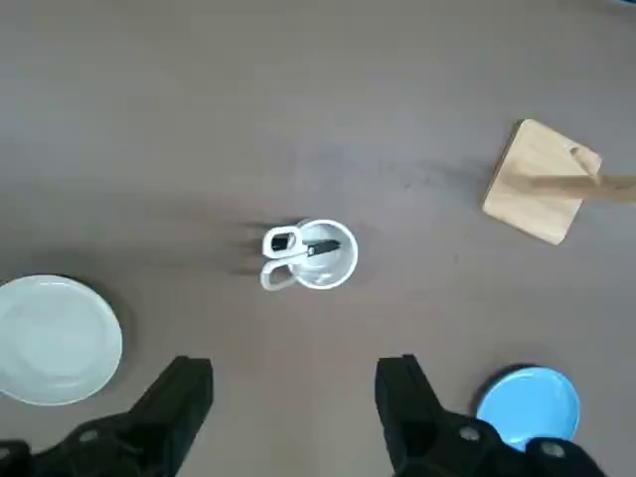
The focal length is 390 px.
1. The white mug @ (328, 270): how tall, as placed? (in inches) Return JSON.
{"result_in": 3.7}
